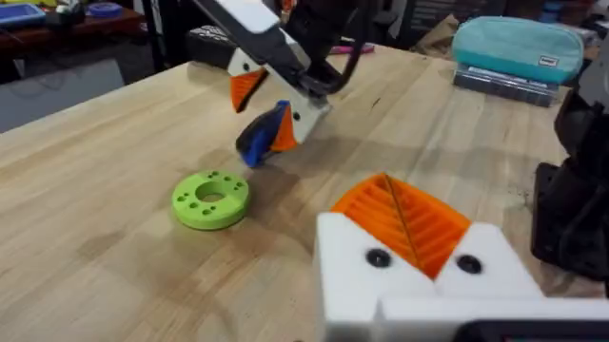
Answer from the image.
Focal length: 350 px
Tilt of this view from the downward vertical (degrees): 53
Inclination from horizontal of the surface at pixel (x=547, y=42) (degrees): 53
